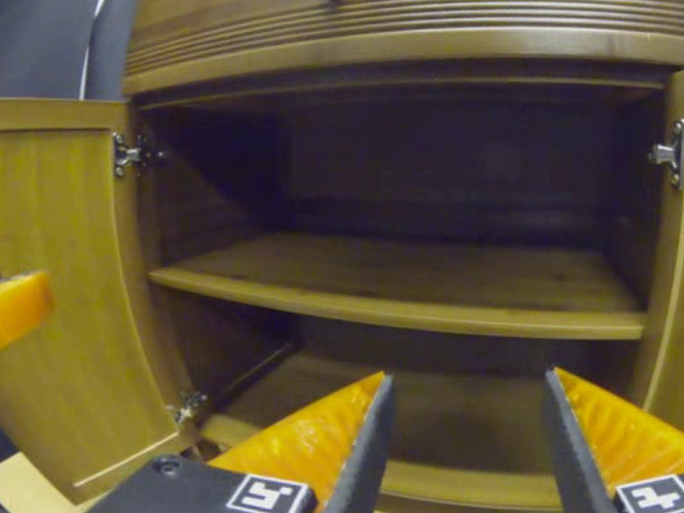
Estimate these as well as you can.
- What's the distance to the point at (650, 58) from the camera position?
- The point at (650, 58) lies at roughly 202 millimetres from the camera.
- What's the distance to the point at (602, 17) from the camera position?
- The point at (602, 17) lies at roughly 208 millimetres from the camera.
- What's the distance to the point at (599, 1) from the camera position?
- The point at (599, 1) lies at roughly 205 millimetres from the camera.
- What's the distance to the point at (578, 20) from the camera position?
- The point at (578, 20) lies at roughly 216 millimetres from the camera.
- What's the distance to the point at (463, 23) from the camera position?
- The point at (463, 23) lies at roughly 251 millimetres from the camera.
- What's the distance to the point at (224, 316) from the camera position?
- The point at (224, 316) lies at roughly 647 millimetres from the camera.
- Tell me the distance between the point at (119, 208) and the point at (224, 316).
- Measured in 3D, the distance from the point at (119, 208) to the point at (224, 316) is 270 millimetres.
